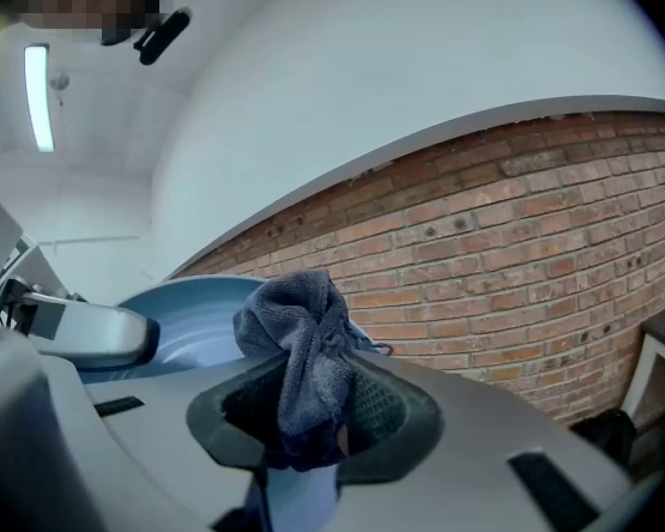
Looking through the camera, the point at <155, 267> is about 1928 mm away.
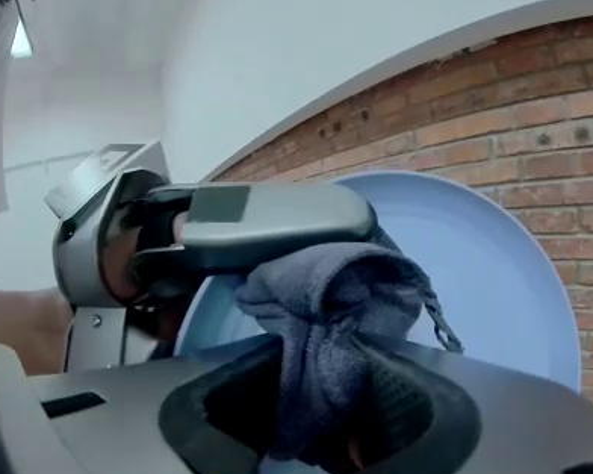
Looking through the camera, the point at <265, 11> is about 658 mm away.
